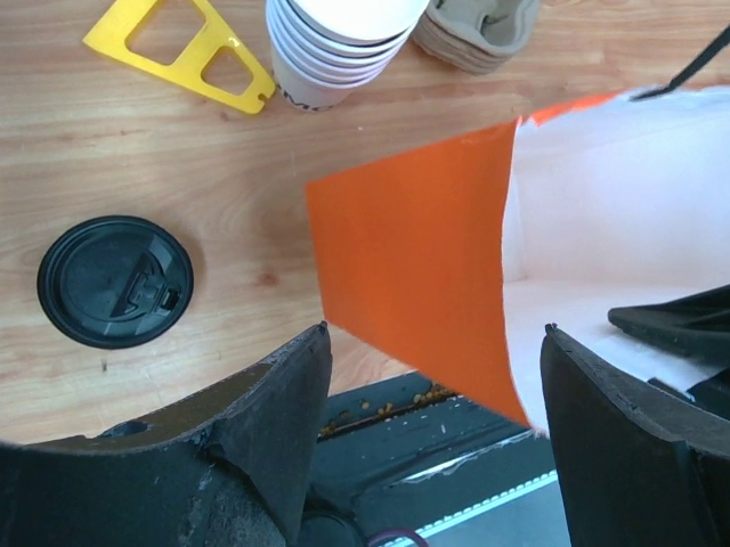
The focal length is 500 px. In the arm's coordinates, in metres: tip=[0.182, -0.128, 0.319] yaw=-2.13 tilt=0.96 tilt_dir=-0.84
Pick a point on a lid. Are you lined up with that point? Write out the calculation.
Lid: pixel (116, 268)
Going straight down, the gripper lands at: (301, 301)
Gap right in the picture ≈ -0.133 m
Gap up in the picture ≈ 0.024 m
Picture right, in the arm's axes = (cos(yaw), sin(yaw)) = (cos(-2.13), sin(-2.13)) = (-0.531, -0.848)
Picture up, in the arm's axes = (-sin(yaw), cos(yaw)) = (0.848, -0.531)
Move = gap right × picture right + gap up × picture up = -0.133 × (-0.531, -0.848) + 0.024 × (0.848, -0.531) = (0.091, 0.100) m
Goal = tip + move = (0.182, -0.128) + (0.091, 0.100) = (0.273, -0.028) m
Distance to move = √(0.091² + 0.100²) = 0.135 m
Lined up (within 0.02 m)? 0.135 ≥ 0.02, so no
